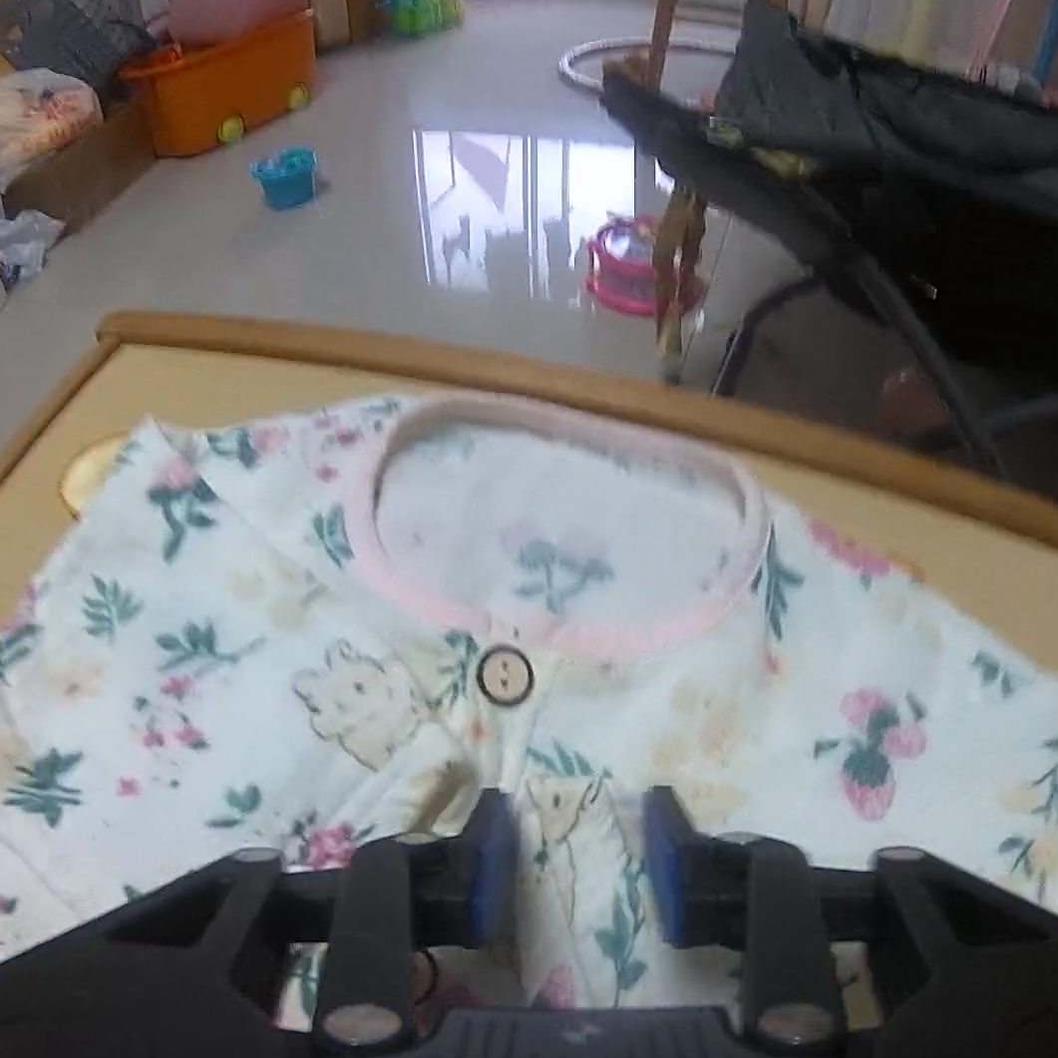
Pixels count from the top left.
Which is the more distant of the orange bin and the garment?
It would be the orange bin.
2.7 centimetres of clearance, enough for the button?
yep
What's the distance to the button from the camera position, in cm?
Depth: 19 centimetres.
